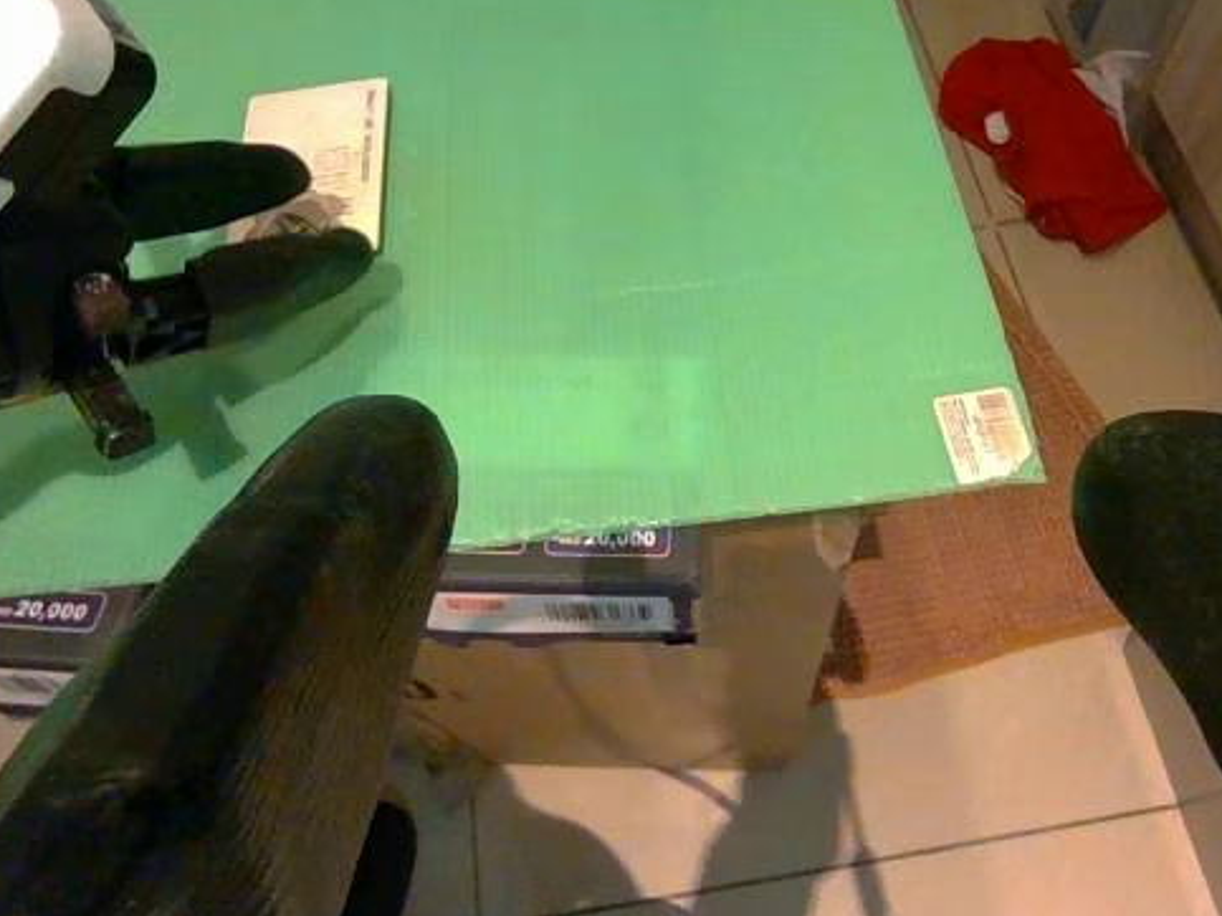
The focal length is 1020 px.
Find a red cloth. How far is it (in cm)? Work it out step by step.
Position in the image: (1068, 165)
Edges: (1003, 176), (1101, 104)
Size in pixels = sqrt((1101 - 1003)**2 + (176 - 104)**2) = 122 px
Real size ~ 11.6 cm
Distance = focal length * real size / size in pixels = 1020 * 11.6 / 122 = 97.0 cm
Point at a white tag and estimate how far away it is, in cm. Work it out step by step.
Position in the image: (985, 433)
Edges: (972, 392), (999, 476)
Size in pixels = sqrt((999 - 972)**2 + (476 - 392)**2) = 88 px
Real size ~ 2.7 cm
Distance = focal length * real size / size in pixels = 1020 * 2.7 / 88 = 31.3 cm
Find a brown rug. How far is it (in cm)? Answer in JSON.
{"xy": [967, 578], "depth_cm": 85.9}
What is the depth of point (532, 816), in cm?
78.5
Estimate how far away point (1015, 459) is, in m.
0.293
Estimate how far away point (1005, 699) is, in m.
0.820
